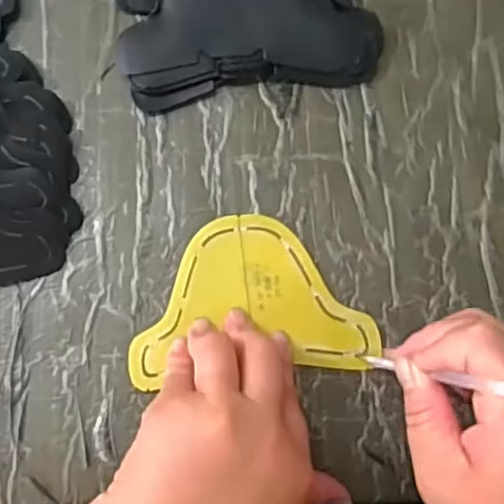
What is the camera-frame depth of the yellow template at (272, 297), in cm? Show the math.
Opposite edges: (127, 359), (381, 332)
Physical size across the view ≈ 14.3 cm
Apparent size = √((381 - 127)² + (359 - 332)²) = 255 px
Focal length ≈ 650 px
Distance = focal length · physical size / apparent size = 650 · 14.3 / 255 = 36.5 cm
